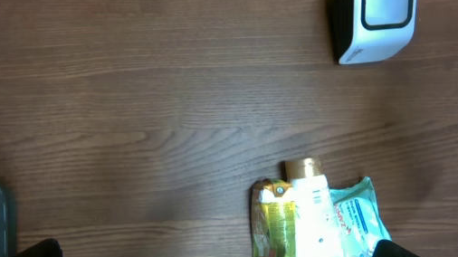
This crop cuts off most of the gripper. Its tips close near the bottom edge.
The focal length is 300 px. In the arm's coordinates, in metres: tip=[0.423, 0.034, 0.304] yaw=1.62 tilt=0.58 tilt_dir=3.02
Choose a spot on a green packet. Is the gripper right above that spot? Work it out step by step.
Green packet: pixel (271, 200)
Spot straight below the gripper: (185, 201)
Gap right in the picture: about 0.104 m
Gap up in the picture: about 0.005 m
Picture right, in the arm's axes = (cos(yaw), sin(yaw)) = (cos(1.62), sin(1.62)) = (-0.049, 0.999)
Picture up, in the arm's axes = (-sin(yaw), cos(yaw)) = (-0.999, -0.049)
Move = gap right * picture right + gap up * picture up = 0.104 * (-0.049, 0.999) + 0.005 * (-0.999, -0.049) = (-0.010, 0.104) m
New position = tip + move = (0.423, 0.034) + (-0.010, 0.104) = (0.413, 0.138) m
Length of the move = sqrt((-0.010)^2 + 0.104^2) = 0.104 m
Lined up (within 0.02 m)? 0.104 >= 0.02, so no
